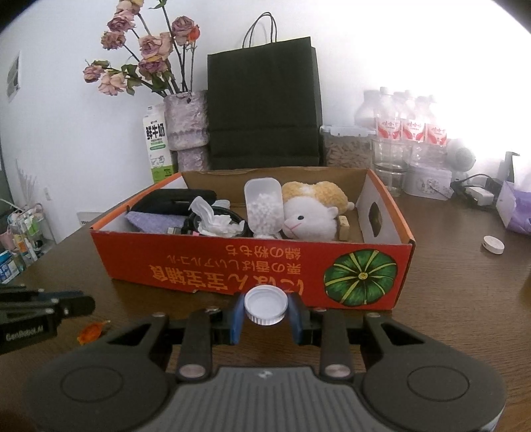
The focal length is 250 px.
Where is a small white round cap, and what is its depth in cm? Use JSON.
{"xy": [266, 302], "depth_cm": 12.4}
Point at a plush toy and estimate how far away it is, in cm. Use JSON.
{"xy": [312, 221], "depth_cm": 27.1}
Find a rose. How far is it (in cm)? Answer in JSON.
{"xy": [111, 84], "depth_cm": 42.4}
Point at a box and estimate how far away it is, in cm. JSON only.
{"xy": [362, 272], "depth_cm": 18.1}
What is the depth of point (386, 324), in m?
0.079
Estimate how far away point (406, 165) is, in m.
0.443
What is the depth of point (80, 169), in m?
0.900
